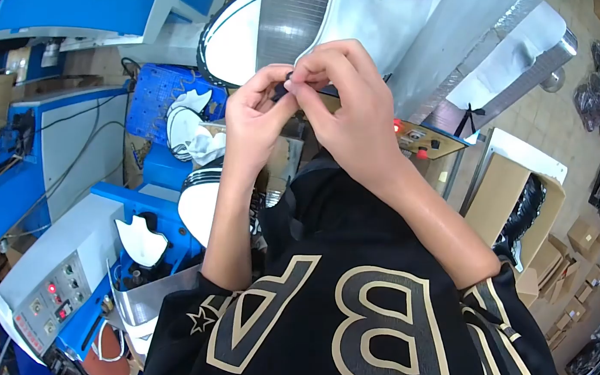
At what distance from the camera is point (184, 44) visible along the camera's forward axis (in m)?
1.151

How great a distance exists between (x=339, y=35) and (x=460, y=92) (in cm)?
27.5

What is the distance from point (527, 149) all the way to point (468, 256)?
965 mm

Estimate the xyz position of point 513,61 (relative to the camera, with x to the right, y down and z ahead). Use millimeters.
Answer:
(323, -220, 284)

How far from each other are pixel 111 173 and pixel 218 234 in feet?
5.797

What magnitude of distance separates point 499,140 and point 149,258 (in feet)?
4.528

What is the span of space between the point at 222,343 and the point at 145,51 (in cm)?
168.5

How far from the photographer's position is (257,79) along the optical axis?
0.265 m

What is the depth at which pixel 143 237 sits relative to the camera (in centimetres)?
76.3

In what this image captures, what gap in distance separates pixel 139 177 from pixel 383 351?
206.0cm

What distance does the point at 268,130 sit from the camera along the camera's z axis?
274 millimetres

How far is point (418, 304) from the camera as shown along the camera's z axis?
0.235 m

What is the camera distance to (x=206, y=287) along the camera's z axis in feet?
1.080

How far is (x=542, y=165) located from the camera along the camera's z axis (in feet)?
2.651

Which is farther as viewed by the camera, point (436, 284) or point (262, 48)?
point (262, 48)

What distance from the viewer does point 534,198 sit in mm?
727

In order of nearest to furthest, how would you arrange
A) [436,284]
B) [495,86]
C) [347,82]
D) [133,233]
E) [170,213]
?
[347,82], [436,284], [495,86], [133,233], [170,213]

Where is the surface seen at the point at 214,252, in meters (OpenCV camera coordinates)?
(-0.117, 0.084, 0.337)

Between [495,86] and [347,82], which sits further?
[495,86]

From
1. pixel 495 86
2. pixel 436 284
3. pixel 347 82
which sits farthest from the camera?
pixel 495 86

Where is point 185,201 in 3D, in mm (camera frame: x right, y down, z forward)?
(-286, 27, 615)

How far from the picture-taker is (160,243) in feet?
2.601

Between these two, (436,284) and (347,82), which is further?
(436,284)
